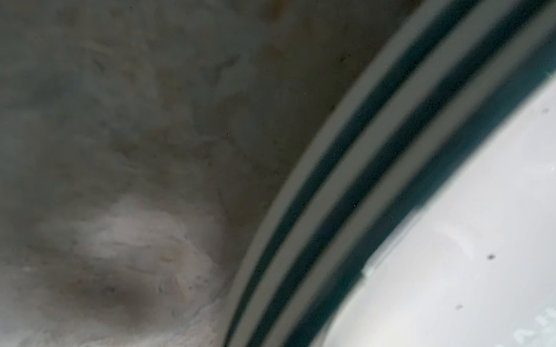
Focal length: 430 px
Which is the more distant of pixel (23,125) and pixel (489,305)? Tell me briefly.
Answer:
Pixel (489,305) is farther.
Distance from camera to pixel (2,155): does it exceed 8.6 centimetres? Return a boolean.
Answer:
false
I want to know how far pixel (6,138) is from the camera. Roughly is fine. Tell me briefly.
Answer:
Approximately 6 centimetres.
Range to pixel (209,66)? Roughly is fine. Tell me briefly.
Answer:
About 7 centimetres from the camera.
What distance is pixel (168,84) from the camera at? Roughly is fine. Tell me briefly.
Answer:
Pixel (168,84) sits about 7 centimetres away.
